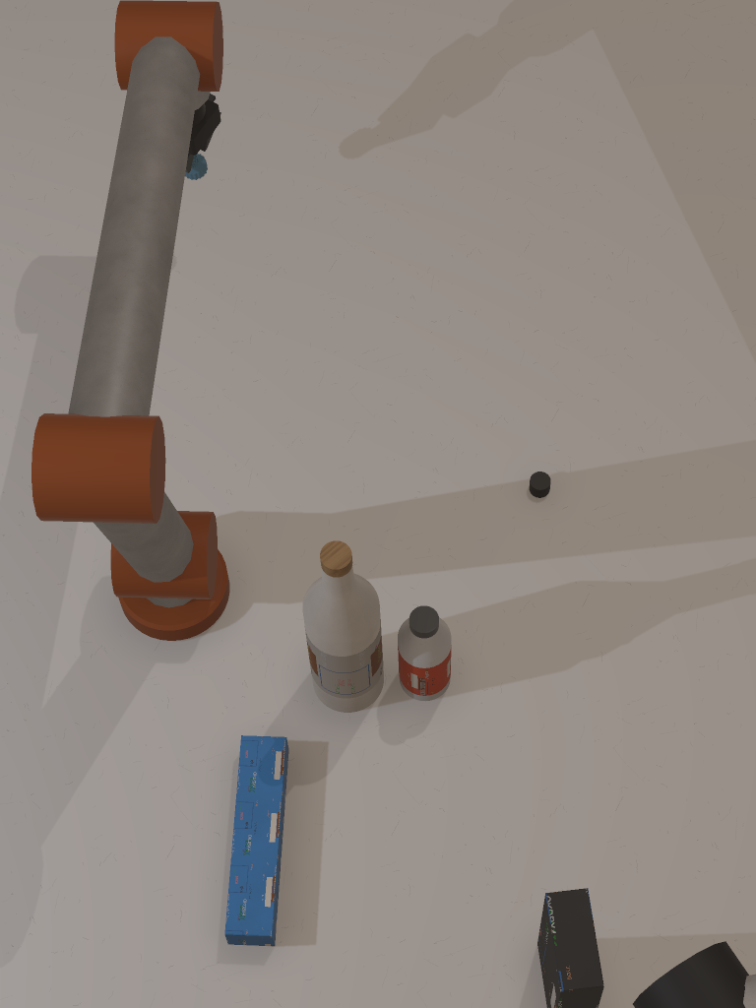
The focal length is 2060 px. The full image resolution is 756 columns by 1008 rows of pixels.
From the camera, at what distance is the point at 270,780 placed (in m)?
2.10

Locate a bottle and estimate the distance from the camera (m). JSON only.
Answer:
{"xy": [344, 633], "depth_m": 1.996}

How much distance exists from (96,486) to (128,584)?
42.0cm

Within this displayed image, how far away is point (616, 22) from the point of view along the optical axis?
2586mm

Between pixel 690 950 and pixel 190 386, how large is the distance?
842 millimetres

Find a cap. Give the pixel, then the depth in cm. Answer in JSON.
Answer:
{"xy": [539, 484], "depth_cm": 226.5}

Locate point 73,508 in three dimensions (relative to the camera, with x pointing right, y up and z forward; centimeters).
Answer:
(-25.6, -0.4, 173.1)

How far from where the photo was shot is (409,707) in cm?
216.9

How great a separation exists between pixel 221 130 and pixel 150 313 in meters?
0.74

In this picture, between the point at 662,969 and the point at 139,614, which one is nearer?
the point at 662,969

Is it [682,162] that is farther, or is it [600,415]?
[682,162]

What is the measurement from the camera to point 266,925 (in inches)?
79.79

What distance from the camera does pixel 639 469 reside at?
7.523 feet

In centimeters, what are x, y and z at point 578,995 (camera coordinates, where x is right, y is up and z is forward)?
(18.2, -44.8, 187.4)

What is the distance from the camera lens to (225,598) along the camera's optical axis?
2.21 metres

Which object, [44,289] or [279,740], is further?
[44,289]

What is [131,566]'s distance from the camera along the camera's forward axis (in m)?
2.11

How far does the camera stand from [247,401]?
2.35 metres

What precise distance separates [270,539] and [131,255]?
485mm
